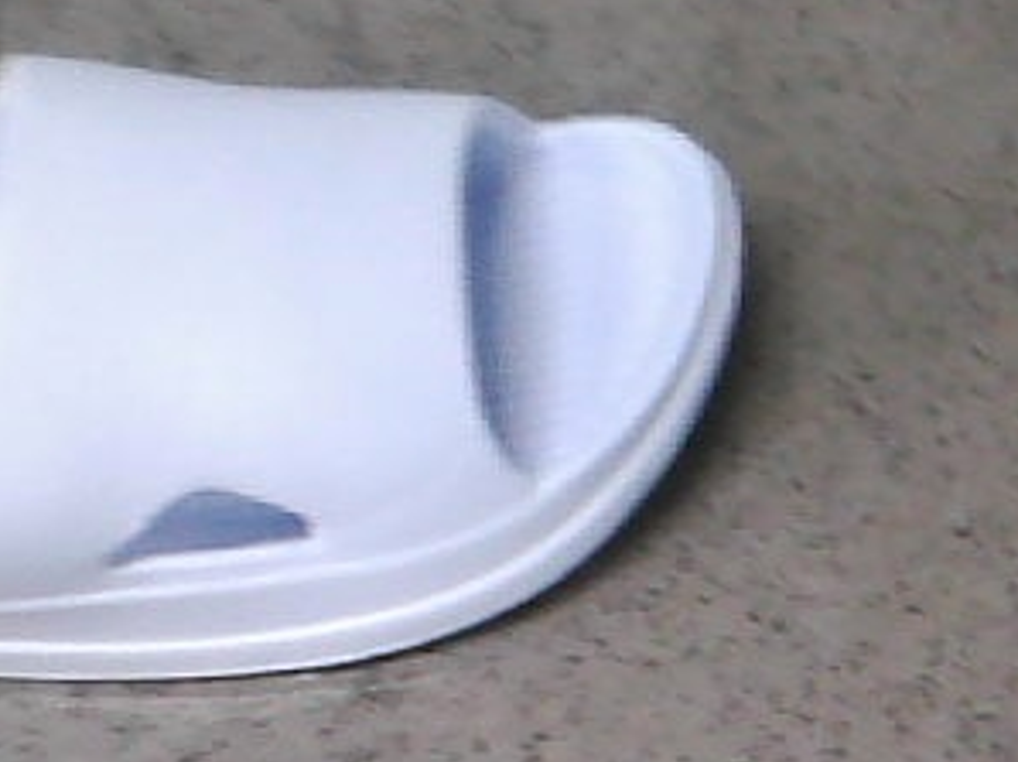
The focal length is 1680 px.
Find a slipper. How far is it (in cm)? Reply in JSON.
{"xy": [196, 377], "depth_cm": 26.0}
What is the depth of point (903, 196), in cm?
33.1
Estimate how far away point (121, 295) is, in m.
0.260
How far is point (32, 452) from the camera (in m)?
0.254
